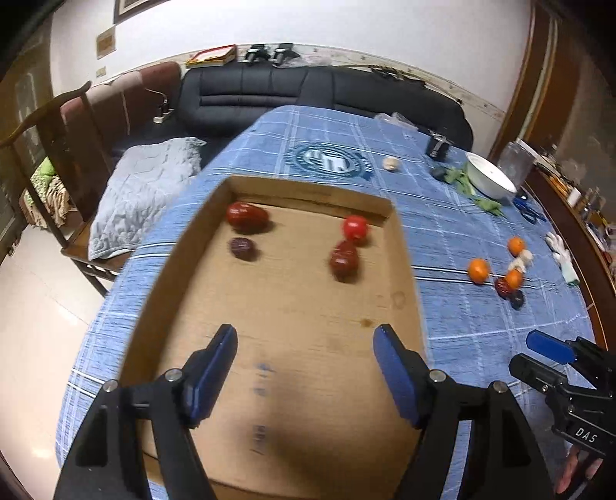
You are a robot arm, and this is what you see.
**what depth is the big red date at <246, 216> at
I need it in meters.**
0.227 metres

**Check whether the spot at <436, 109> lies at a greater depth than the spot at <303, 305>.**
Yes

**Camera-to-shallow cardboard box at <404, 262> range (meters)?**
0.207 metres

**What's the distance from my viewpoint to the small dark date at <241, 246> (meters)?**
0.212 metres

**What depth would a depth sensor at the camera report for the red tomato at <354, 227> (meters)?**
0.236 metres

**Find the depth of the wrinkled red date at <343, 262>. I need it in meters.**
0.206 metres

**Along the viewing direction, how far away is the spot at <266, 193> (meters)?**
0.265 metres

